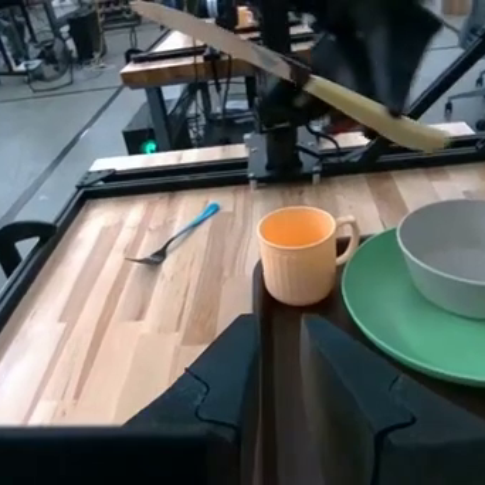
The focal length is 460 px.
Estimate how much forward motion is left before the fingertips draw even with the orange cup. I need it in meters. Roughly is fine.
Approximately 0.35 m
left or right of the jaws: the orange cup
Right
